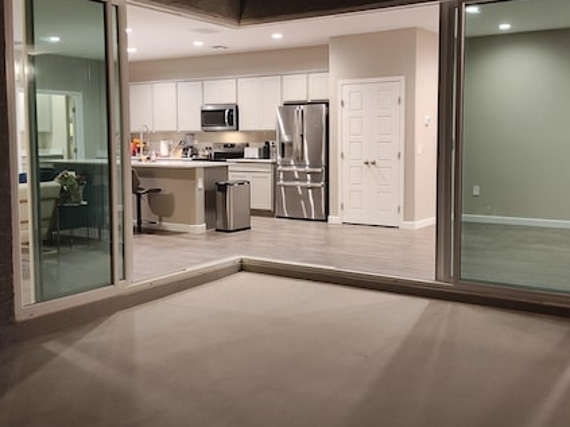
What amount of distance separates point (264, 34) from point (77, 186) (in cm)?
458

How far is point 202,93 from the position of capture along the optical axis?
412 inches

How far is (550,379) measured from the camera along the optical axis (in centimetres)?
317

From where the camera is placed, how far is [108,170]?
444cm

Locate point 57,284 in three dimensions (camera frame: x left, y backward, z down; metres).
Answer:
(1.52, -4.18, 0.47)

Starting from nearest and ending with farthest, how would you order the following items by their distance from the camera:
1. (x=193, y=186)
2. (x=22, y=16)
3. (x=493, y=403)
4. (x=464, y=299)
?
(x=493, y=403)
(x=22, y=16)
(x=464, y=299)
(x=193, y=186)

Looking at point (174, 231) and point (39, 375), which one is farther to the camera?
point (174, 231)

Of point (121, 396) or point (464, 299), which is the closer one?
point (121, 396)

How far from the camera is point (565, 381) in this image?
313 centimetres

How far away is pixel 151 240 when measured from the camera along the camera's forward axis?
741 cm

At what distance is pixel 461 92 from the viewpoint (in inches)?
180

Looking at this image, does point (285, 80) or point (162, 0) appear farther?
point (285, 80)

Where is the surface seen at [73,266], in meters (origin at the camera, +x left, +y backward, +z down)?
(1.45, -4.30, 0.36)

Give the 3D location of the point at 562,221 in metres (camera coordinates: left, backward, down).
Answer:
(-1.94, -4.28, 0.06)

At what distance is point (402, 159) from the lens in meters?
8.17

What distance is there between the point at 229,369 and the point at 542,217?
8.04 ft

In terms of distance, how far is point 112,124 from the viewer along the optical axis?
443cm

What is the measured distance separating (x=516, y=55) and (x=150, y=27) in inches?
181

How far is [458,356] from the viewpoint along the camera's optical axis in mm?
3516

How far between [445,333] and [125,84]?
282 cm

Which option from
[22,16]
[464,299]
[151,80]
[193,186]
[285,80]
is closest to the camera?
[22,16]

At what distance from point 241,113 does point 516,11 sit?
606cm

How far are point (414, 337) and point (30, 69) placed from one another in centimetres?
294
